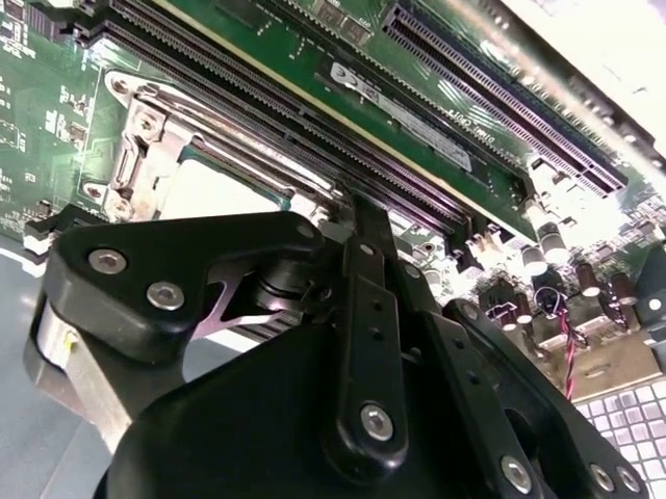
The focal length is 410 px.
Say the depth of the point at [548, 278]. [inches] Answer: It's 6.5 in away.
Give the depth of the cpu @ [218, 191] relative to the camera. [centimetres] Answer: Looks like 15.2 cm.
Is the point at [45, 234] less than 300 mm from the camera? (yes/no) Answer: Yes.
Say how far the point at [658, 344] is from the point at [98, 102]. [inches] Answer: That's roughly 8.6 in.
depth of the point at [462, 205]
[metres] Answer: That's 0.146 m.
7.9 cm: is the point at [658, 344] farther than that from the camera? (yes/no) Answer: Yes.
